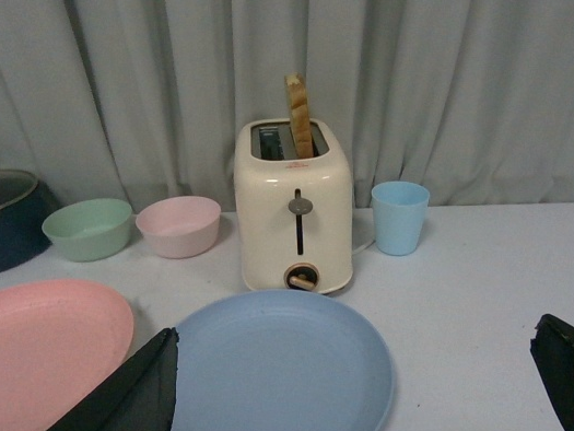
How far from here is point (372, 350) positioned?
1.375 feet

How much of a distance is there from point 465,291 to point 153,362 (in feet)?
1.658

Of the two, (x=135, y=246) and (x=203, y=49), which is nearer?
(x=203, y=49)

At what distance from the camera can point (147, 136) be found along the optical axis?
0.641 metres

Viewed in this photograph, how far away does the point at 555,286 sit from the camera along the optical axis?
526 mm

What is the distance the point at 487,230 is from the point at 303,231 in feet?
1.127

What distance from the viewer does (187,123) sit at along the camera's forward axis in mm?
618

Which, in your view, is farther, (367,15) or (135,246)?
(135,246)

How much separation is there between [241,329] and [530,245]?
0.432 m

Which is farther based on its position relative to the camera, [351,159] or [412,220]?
[351,159]

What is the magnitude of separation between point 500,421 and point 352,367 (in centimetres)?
13.6

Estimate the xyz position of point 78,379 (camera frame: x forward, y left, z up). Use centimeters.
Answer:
(41.5, 20.0, -15.7)

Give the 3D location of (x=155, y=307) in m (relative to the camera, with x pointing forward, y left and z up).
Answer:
(0.512, 0.154, -0.109)

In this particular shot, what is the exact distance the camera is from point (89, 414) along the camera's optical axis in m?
0.071

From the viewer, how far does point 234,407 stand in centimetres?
38.1

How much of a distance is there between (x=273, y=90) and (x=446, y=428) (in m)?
0.450

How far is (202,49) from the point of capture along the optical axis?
1.847ft

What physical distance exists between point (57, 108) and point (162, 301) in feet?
1.004

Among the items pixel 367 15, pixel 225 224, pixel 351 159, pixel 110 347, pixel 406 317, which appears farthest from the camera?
pixel 225 224

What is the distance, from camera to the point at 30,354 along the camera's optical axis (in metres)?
0.445

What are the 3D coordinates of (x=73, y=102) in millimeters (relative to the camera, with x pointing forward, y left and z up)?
(600, 287, 152)

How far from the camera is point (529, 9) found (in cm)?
54.2

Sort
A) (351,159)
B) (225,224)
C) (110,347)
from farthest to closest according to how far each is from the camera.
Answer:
(225,224), (351,159), (110,347)
